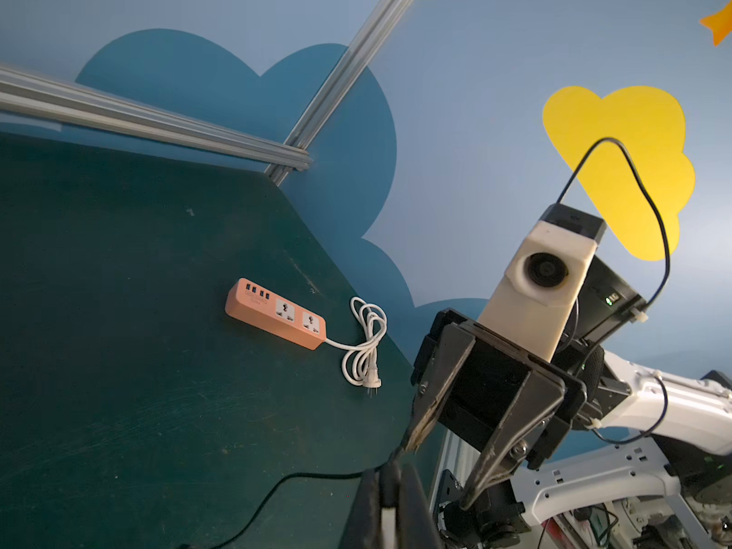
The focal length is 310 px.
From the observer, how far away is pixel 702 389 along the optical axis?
1.006ft

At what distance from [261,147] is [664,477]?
79.4 centimetres

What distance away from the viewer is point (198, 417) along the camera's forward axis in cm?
33.5

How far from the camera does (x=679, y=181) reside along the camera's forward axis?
482 millimetres

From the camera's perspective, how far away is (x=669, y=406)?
10.58 inches

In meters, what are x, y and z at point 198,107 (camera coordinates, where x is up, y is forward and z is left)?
(0.250, 0.536, 0.267)

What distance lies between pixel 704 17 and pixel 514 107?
0.266 m

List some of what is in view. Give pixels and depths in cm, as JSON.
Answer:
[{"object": "pink power strip", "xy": [275, 314], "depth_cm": 45.5}]

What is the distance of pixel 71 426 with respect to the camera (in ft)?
0.877

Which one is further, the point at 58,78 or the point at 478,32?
the point at 478,32

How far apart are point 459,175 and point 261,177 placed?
42.9cm

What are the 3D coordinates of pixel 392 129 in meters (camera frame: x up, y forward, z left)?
(0.281, 0.660, -0.058)

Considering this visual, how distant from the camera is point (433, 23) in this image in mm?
585

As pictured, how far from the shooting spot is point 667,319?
51.8cm

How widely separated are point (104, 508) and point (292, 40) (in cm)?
61.2

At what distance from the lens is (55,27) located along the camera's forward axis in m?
0.361

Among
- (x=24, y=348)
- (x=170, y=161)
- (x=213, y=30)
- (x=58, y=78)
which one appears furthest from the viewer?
(x=170, y=161)
